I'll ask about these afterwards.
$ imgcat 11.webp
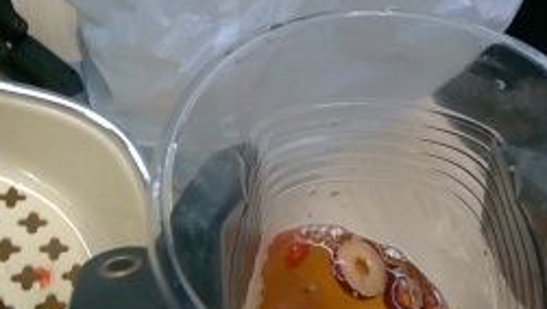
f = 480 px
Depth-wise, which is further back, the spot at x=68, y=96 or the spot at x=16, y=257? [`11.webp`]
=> The spot at x=68, y=96
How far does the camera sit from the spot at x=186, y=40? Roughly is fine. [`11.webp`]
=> 0.21 meters
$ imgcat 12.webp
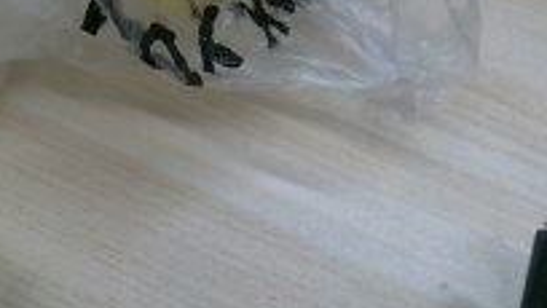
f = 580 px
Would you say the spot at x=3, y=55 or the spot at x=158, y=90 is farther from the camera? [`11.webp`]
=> The spot at x=3, y=55
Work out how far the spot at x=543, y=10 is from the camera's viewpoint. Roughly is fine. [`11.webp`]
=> 1.31 meters
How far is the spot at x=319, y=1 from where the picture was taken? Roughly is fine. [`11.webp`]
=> 0.19 meters
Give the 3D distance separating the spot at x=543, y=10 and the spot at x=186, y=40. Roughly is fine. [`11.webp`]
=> 1.44 meters
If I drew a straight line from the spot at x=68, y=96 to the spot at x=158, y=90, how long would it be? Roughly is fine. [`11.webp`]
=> 0.10 meters
